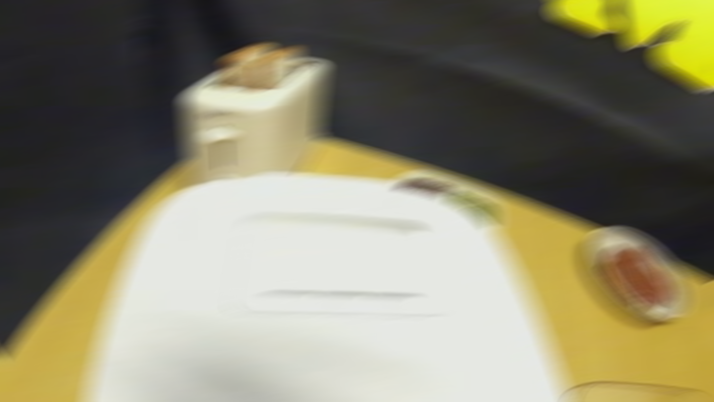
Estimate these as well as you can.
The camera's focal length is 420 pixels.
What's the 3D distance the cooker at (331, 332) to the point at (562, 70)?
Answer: 64.6 centimeters
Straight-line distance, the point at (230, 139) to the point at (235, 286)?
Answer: 29.6 centimeters
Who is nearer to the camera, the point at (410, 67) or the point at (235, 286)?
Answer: the point at (235, 286)
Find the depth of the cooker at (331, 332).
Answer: 16.6 centimeters
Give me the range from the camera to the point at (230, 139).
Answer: 43.6 centimeters
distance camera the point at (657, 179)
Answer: 63.4 centimeters
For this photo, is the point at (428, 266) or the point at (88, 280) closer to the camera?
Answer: the point at (428, 266)
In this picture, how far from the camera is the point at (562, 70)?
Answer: 59.9 centimeters
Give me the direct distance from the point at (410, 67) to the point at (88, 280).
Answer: 59.4 centimeters
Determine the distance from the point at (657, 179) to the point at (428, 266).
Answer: 69.1 centimeters
